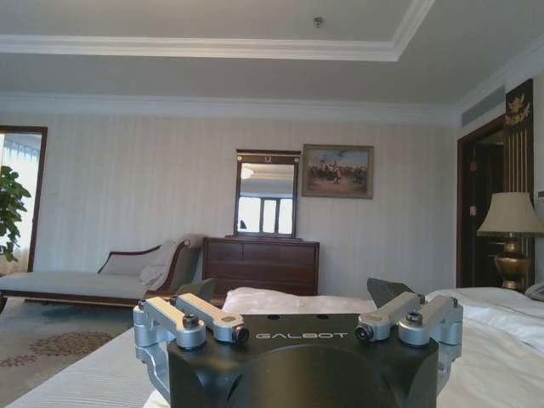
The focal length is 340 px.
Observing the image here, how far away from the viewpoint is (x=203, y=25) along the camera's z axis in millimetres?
2713

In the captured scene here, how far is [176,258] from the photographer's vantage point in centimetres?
307.6

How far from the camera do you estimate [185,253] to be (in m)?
3.178

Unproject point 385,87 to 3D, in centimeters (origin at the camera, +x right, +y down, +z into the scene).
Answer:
(115.3, -124.2, 341.4)

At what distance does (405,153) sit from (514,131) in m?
1.154

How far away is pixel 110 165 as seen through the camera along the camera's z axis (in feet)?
12.827

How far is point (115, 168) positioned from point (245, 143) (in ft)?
5.099

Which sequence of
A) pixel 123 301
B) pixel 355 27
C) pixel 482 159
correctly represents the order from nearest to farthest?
pixel 355 27
pixel 123 301
pixel 482 159

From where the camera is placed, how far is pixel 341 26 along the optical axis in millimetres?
2660

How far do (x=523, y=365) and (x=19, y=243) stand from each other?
5208 millimetres

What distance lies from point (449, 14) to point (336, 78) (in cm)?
115.6

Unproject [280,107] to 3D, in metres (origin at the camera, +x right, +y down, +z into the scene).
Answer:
(0.093, -1.172, 3.890)

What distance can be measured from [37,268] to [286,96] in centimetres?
346.4

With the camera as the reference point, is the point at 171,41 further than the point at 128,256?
No

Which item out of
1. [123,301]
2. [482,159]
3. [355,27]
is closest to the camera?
[355,27]

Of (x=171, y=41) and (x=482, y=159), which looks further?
(x=482, y=159)

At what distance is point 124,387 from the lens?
3.386 feet

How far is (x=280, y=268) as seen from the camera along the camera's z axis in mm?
3290

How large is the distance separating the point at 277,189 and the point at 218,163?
2.437 feet

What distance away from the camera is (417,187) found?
3764 millimetres

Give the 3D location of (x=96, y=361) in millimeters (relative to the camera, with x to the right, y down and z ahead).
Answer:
(-651, 567, 1225)

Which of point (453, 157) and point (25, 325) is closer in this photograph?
point (25, 325)

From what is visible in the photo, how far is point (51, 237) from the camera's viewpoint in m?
3.860
